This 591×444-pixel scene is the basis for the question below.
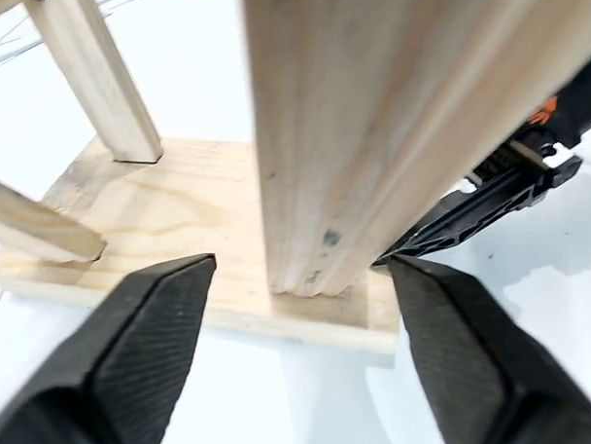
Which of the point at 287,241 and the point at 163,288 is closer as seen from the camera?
the point at 163,288

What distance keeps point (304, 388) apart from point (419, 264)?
98mm

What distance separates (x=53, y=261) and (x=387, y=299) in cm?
19.6

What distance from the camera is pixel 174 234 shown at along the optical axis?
17.4 cm

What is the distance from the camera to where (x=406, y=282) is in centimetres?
8.2

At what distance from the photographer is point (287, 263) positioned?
11.8 cm

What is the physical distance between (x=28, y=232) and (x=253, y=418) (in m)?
0.14

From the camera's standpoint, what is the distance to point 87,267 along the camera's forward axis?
174 millimetres

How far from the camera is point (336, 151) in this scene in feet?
0.20

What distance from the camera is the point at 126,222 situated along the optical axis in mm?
194

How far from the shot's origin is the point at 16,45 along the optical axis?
496 millimetres

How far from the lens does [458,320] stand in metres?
0.06

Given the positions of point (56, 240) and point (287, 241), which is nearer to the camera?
point (287, 241)

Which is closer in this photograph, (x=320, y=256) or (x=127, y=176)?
(x=320, y=256)

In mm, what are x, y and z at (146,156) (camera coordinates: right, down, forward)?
(-112, -49, 227)

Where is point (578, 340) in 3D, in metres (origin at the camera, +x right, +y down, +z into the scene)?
(0.151, 0.063, 0.150)

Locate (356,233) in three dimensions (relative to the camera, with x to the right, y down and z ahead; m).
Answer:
(0.019, 0.004, 0.089)

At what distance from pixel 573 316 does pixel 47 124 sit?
0.48m

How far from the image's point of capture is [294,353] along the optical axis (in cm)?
15.2

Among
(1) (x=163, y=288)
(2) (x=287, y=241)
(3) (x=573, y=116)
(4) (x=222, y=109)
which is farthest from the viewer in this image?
(4) (x=222, y=109)

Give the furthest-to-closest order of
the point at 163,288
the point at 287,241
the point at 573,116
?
the point at 573,116
the point at 287,241
the point at 163,288

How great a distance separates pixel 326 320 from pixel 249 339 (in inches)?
1.78

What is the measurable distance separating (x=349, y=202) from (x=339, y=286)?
0.251ft
